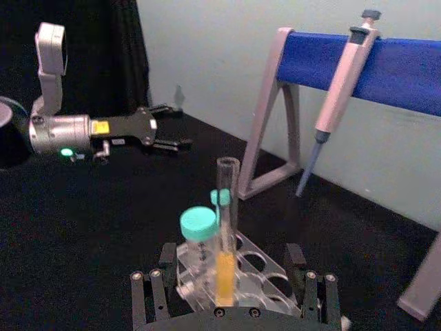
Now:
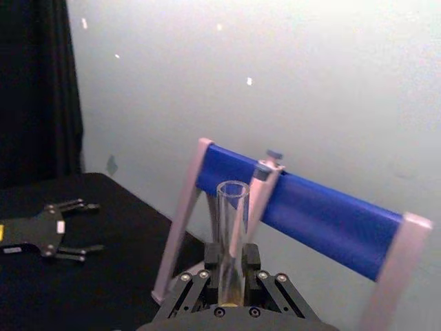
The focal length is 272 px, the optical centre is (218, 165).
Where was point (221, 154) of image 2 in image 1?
[303, 38]
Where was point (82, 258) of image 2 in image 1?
[175, 149]
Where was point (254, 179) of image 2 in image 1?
[347, 45]
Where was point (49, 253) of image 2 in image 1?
[148, 143]
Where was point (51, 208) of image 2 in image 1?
[142, 110]
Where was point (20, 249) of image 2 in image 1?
[124, 141]
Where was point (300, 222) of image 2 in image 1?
[400, 86]
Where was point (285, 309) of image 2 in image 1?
on the gripper
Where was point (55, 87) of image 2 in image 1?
[120, 24]
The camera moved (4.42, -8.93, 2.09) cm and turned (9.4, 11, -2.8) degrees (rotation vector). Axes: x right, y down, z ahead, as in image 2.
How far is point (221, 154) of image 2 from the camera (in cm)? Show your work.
In image 1: (303, 38)
Lens distortion: small
Without the rotation = (303, 38) rotated by (-9.4, -11, 2.8) degrees = (249, 95)
Shift in y = 95 - 154 = -59 px
Pixels from centre = 95 - 165 = -70 px
Depth = (focal length * move down - pixels from centre * move ahead) / shift = (272 * (-8.93) - (-70) * 2.09) / (-59) = (-2428.96 - (-146.3)) / (-59) = -2282.66 / (-59) = 38.7 cm
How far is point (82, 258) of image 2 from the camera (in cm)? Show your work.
In image 1: (175, 149)
Lens distortion: small
Without the rotation = (175, 149) rotated by (-9.4, -11, 2.8) degrees = (119, 191)
Shift in y = 191 - 258 = -67 px
Pixels from centre = 191 - 165 = 26 px
Depth = (focal length * move down - pixels from centre * move ahead) / shift = (272 * (-8.93) - 26 * 2.09) / (-67) = (-2428.96 - 54.34) / (-67) = -2483.3 / (-67) = 37.1 cm
